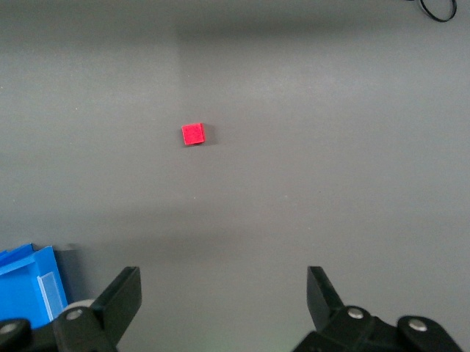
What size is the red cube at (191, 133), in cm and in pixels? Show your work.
Actual span ≈ 4.2 cm
Edges: (183, 135), (204, 132)
Apparent span = √((204 - 183)² + (135 - 132)²) = 21 px
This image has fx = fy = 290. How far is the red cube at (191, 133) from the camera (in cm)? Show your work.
Distance = focal length · actual span / apparent span = 290 · 4.2 / 21 = 58.0 cm
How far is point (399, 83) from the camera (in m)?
0.546
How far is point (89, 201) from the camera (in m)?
0.593
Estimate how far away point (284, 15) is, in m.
0.528
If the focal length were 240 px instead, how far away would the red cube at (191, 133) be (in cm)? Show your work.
Distance = focal length · actual span / apparent span = 240 · 4.2 / 21 = 48.0 cm
